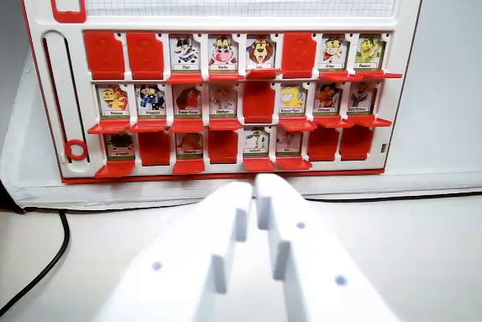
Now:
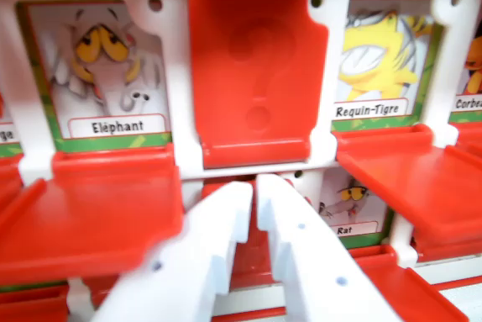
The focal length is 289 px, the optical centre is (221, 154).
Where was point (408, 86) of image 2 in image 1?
[301, 104]
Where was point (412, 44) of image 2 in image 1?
[301, 93]
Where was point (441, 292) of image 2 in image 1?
[322, 176]
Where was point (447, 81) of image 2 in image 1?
[310, 103]
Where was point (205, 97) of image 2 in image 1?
[246, 104]
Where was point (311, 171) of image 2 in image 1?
[273, 126]
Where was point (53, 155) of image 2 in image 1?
[209, 117]
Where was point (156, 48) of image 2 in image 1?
[235, 93]
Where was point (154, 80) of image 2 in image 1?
[233, 100]
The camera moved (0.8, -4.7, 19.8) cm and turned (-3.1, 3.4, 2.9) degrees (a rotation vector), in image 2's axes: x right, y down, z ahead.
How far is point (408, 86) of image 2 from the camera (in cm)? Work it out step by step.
In image 1: (301, 104)
Lens distortion: small
Corrected for the turn = (301, 104) rotated by (3.1, -3.4, -2.9) degrees = (281, 85)
Disparity in x = 281 - 408 = -127 px
Pixels from centre = 281 - 221 = 60 px
Depth = (focal length * move right - pixels from centre * move ahead) / disparity = (289 * 0.8 - 60 * 19.8) / (-127) = (231.2 - 1188) / (-127) = -956.8 / (-127) = 7.5 cm
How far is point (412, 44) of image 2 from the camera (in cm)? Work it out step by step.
In image 1: (301, 93)
Lens distortion: small
Corrected for the turn = (301, 93) rotated by (3.1, -3.4, -2.9) degrees = (280, 74)
Disparity in x = 280 - 412 = -132 px
Pixels from centre = 280 - 221 = 59 px
Depth = (focal length * move right - pixels from centre * move ahead) / disparity = (289 * 0.8 - 59 * 19.8) / (-132) = (231.2 - 1168.2) / (-132) = -937 / (-132) = 7.1 cm
